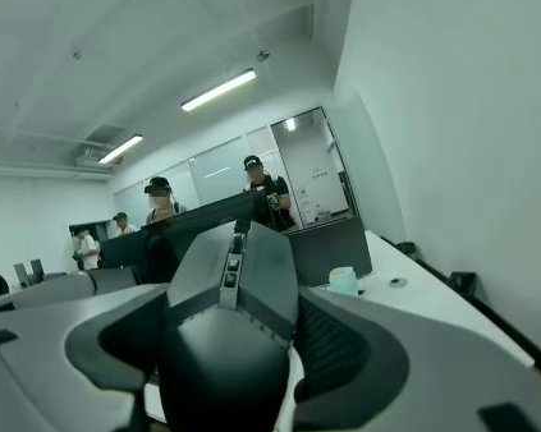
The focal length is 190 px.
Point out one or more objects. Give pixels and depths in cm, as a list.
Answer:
- mouse (221, 362): 7.8 cm

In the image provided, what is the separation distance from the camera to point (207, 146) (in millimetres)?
3093

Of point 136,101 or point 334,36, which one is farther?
point 136,101

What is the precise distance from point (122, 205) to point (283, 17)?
4.81 m

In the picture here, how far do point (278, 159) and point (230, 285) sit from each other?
3.05 metres

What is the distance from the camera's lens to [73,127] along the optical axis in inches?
85.62

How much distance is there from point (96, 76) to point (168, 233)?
9.438ft

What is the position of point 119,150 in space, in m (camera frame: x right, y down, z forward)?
(-2.649, -1.136, 2.653)

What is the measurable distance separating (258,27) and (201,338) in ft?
11.20

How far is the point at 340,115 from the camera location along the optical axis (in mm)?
2724

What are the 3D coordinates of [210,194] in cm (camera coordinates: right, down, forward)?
(-105.7, -36.6, 327.6)

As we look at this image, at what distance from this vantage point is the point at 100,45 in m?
1.20

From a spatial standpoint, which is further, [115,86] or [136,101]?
[136,101]

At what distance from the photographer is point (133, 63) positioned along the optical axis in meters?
1.75

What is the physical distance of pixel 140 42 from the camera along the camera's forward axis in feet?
4.90

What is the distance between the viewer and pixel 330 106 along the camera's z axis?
107.21 inches

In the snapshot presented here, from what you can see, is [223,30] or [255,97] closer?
[223,30]

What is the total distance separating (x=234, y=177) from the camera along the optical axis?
124.43 inches
